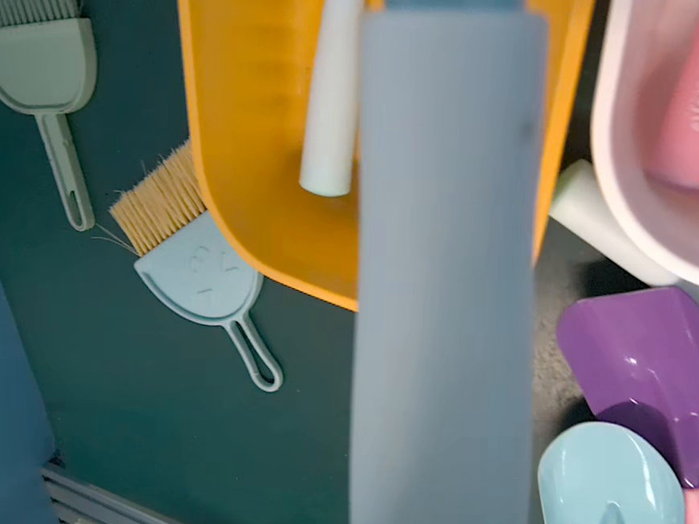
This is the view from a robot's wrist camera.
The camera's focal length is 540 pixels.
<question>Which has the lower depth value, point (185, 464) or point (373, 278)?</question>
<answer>Point (373, 278).</answer>
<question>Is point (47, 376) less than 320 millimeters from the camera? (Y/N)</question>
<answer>N.</answer>
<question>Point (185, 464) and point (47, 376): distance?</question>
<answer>174 millimeters.</answer>
